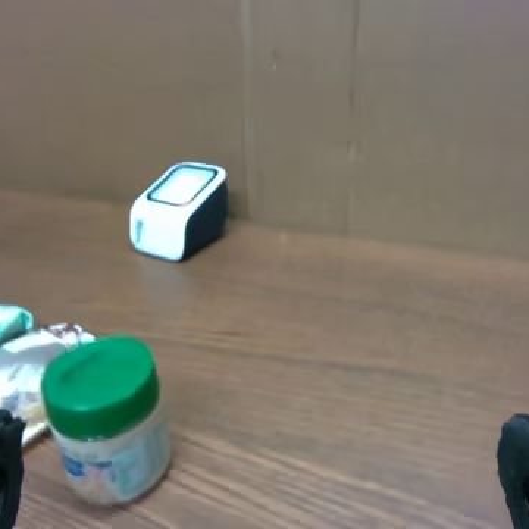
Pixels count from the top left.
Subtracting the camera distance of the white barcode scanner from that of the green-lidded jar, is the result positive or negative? negative
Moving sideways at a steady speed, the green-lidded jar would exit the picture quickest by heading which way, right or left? left
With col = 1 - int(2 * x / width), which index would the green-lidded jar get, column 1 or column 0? column 1
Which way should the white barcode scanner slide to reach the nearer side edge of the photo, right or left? left
